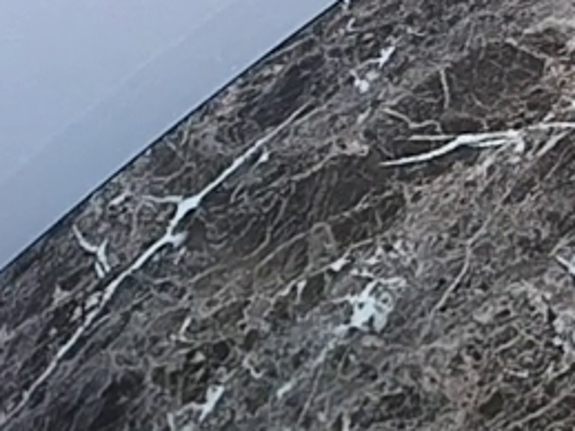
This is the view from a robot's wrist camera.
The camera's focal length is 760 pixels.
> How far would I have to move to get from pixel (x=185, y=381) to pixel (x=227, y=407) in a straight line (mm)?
About 35 millimetres, straight-line.
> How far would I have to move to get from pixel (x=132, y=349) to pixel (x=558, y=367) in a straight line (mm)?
About 238 millimetres, straight-line.
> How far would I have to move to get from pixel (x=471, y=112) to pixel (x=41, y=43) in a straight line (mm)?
About 294 millimetres, straight-line.
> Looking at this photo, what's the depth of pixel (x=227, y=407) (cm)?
I'd say 36.8 centimetres.
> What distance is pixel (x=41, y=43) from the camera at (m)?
About 0.508 metres from the camera.
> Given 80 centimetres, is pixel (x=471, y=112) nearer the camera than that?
Yes
